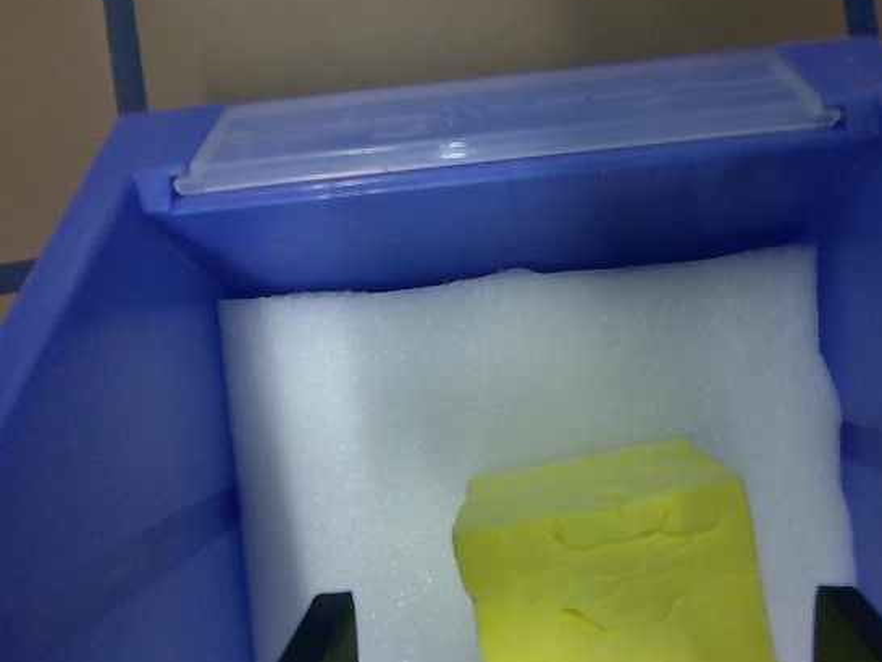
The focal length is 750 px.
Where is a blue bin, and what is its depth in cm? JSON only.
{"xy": [499, 209], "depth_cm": 18.7}
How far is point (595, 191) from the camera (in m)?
0.184
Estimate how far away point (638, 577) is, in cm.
15.3
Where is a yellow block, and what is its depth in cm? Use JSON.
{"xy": [622, 588], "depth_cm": 15.3}
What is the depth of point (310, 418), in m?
0.212
